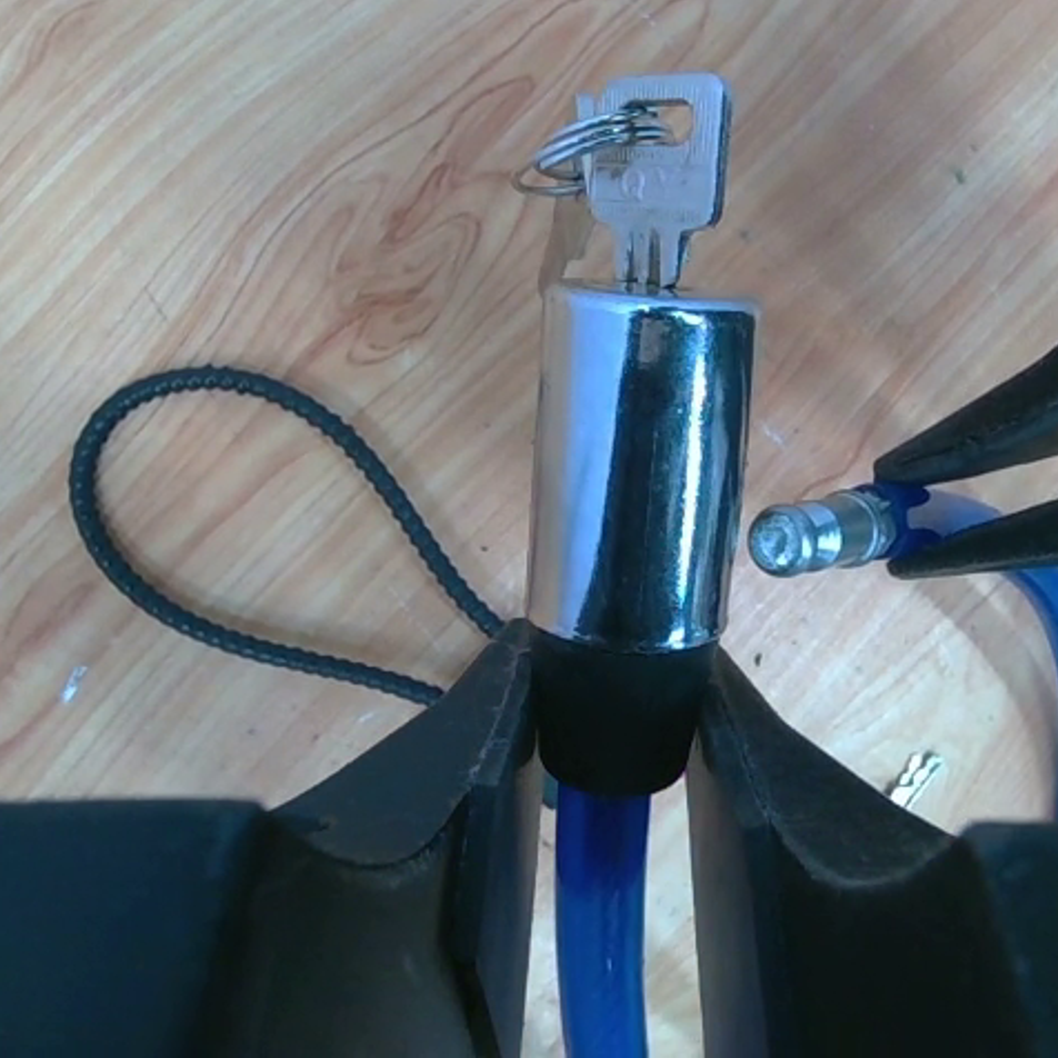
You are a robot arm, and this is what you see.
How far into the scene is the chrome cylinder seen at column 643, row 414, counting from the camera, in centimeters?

about 10.2 cm

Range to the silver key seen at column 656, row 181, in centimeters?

about 10.6 cm

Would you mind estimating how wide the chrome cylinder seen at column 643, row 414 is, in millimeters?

about 23 mm

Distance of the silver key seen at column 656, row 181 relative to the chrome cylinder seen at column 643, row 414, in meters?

about 0.027 m

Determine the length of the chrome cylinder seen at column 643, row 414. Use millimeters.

about 39 mm

